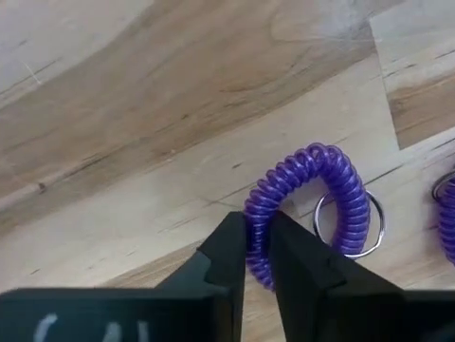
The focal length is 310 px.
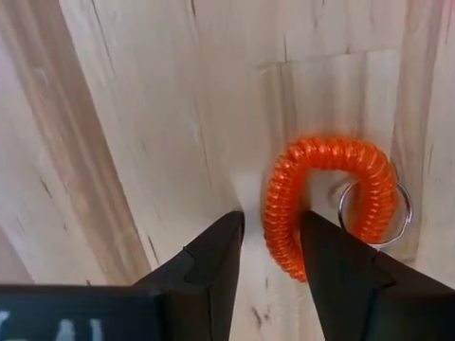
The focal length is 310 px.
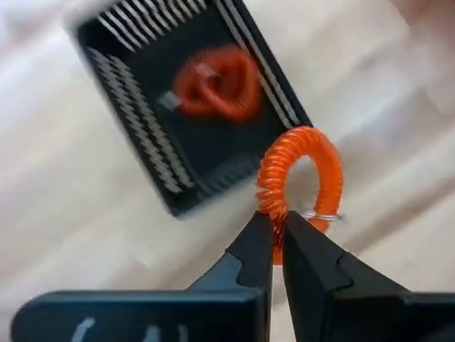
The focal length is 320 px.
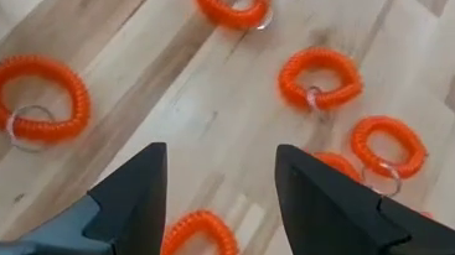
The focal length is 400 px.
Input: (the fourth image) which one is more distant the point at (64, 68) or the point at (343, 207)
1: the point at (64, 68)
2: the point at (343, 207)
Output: 1: the point at (64, 68)
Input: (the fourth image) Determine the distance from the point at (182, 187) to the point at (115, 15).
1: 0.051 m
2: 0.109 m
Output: 2: 0.109 m
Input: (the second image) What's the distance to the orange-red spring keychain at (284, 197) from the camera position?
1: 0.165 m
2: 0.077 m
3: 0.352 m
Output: 2: 0.077 m
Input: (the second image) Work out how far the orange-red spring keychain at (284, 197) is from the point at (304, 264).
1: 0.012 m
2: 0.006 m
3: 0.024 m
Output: 3: 0.024 m
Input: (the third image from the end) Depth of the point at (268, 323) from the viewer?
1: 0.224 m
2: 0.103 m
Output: 2: 0.103 m
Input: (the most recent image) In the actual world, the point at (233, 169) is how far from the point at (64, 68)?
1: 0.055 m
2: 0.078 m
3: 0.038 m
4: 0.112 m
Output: 4: 0.112 m
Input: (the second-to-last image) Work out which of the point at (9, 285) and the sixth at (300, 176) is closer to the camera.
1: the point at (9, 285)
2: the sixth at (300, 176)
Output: 2: the sixth at (300, 176)
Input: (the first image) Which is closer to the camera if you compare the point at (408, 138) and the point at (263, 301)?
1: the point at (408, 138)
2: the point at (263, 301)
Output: 1: the point at (408, 138)
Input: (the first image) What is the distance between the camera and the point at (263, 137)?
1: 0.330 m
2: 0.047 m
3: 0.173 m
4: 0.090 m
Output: 4: 0.090 m
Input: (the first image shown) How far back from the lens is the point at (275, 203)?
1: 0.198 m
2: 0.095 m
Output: 2: 0.095 m
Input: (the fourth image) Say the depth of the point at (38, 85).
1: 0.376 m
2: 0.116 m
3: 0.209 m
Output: 3: 0.209 m
